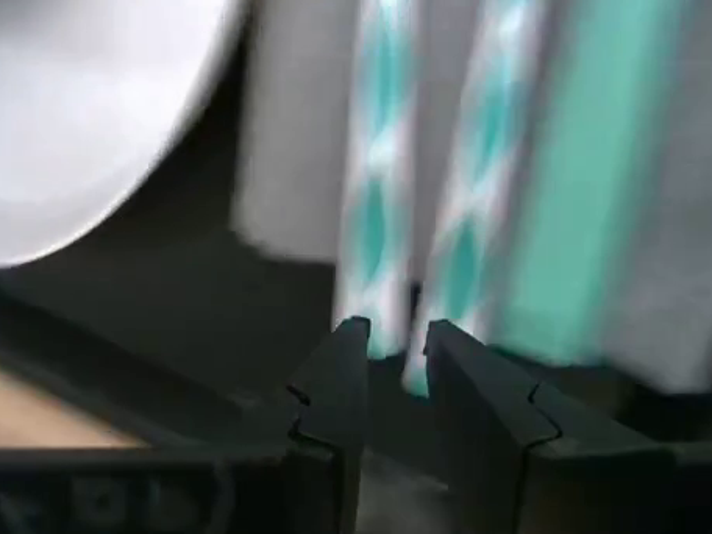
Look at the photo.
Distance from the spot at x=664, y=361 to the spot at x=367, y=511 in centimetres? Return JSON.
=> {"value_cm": 9.7}
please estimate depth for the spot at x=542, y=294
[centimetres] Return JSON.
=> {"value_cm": 10.8}
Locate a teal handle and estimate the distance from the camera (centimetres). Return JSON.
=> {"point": [381, 328], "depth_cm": 12.7}
